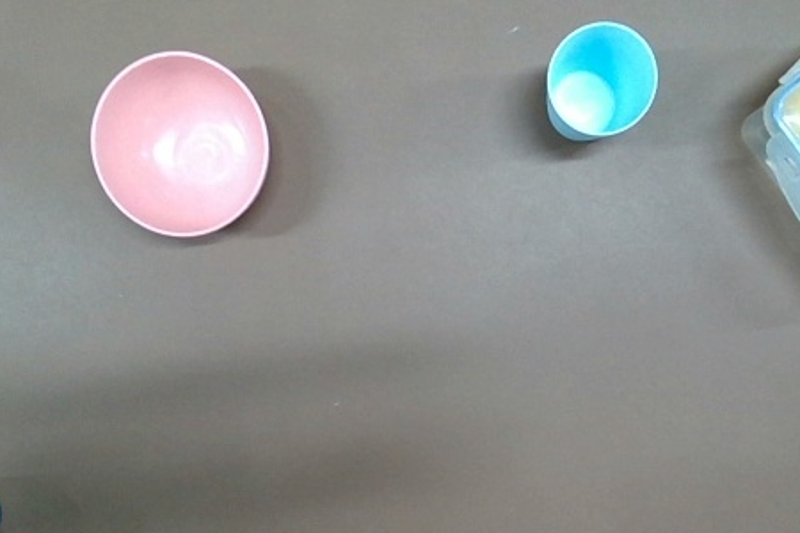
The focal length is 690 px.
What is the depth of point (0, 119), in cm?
56.2
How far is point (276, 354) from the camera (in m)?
0.587
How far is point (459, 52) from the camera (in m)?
0.549
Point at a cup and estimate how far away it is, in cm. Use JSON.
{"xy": [601, 79], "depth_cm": 54.5}
